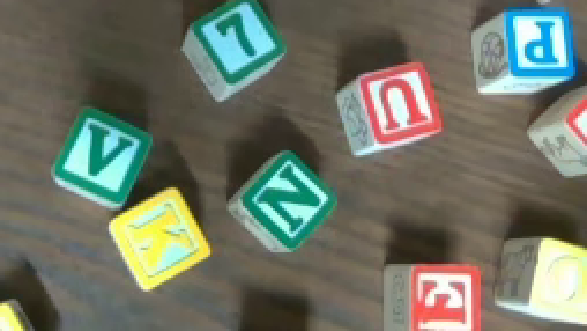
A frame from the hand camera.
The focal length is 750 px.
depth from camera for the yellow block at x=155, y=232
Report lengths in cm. 28.7 cm
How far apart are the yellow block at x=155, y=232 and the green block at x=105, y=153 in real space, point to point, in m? 0.036 m
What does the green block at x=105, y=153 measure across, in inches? 1.2 in
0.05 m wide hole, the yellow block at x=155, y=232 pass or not yes
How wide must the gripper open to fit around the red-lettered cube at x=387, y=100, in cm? 3.8 cm
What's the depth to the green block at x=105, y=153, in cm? 28.9 cm
